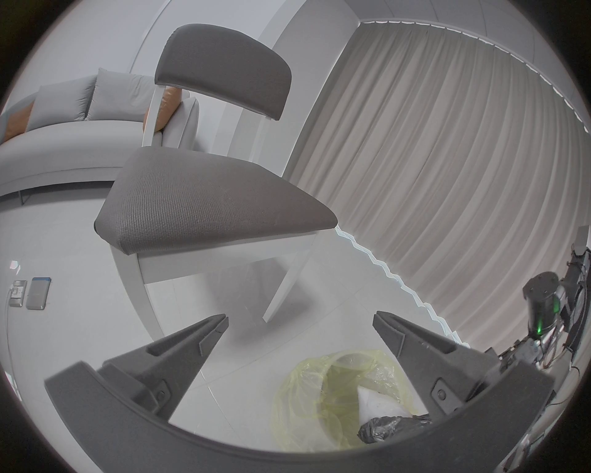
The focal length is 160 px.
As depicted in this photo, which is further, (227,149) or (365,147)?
(365,147)

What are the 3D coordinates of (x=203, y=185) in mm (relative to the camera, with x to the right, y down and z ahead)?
(-128, -71, 194)

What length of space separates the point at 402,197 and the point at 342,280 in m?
0.958

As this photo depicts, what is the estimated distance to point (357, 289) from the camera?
92.2 centimetres

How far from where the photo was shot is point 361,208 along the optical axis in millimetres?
1480

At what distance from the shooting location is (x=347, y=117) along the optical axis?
1.432 metres

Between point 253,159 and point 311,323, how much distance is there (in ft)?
2.161

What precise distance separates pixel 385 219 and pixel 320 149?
1086 mm

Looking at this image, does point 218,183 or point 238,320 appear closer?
point 218,183

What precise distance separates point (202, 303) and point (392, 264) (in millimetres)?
1446

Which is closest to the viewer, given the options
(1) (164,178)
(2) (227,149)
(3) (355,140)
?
(1) (164,178)

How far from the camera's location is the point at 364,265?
4.099 ft

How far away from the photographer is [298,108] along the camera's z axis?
5.405 ft

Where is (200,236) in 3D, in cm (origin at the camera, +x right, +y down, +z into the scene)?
(-9.0, -0.1, 13.7)

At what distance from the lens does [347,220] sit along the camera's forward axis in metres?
1.587

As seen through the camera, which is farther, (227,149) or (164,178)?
(227,149)

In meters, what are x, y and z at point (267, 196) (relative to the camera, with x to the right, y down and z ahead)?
(-0.047, -0.069, 0.261)

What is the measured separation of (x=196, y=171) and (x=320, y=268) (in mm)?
845

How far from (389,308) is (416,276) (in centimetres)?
49.9

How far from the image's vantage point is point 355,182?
5.002 ft

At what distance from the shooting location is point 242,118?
4.466 ft

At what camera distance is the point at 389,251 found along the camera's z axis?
1.327m

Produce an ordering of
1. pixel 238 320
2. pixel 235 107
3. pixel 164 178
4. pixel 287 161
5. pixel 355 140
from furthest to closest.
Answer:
pixel 287 161 → pixel 355 140 → pixel 235 107 → pixel 238 320 → pixel 164 178
